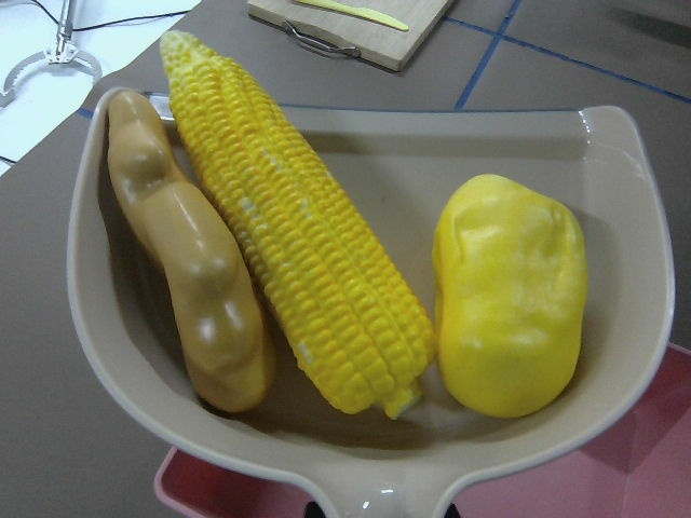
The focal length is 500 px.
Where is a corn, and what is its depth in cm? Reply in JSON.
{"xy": [358, 331], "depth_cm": 15.9}
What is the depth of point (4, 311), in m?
0.460
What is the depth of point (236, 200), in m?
0.171
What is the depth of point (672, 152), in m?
0.600
